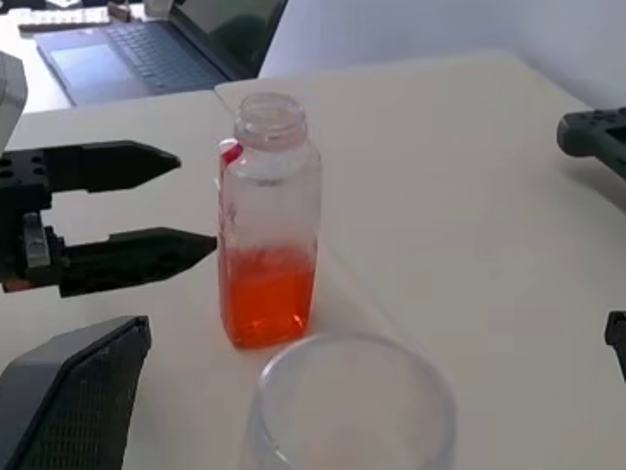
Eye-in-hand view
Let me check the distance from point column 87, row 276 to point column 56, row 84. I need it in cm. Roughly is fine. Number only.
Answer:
79
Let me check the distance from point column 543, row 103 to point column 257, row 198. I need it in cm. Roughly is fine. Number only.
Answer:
50
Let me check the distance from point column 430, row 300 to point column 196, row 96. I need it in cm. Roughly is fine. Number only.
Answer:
37
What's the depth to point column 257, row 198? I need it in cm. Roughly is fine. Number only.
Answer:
37
